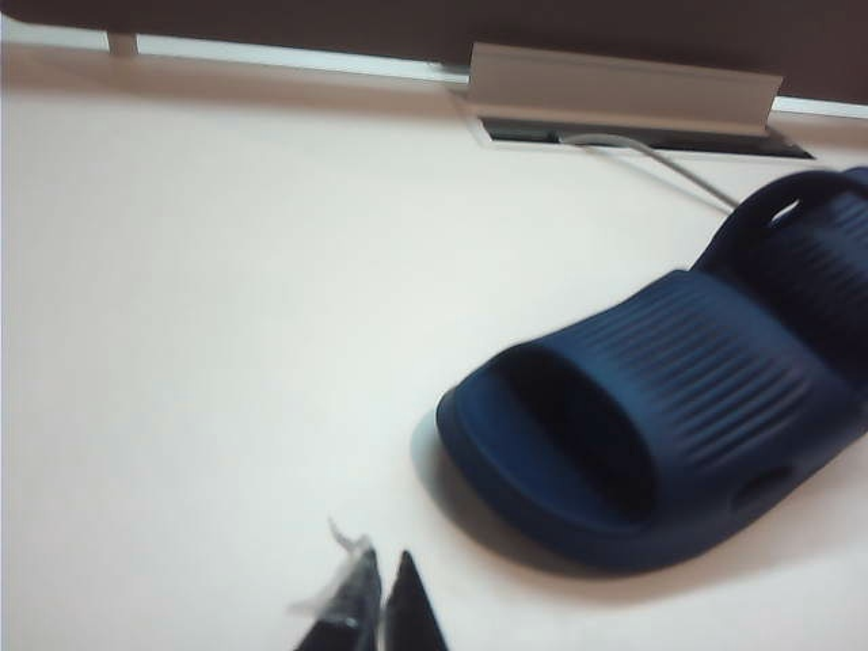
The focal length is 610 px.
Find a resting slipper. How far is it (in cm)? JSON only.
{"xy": [638, 433], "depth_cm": 23.3}
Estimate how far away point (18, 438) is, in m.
0.24
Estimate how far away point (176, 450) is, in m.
0.25
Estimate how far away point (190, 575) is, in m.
0.21
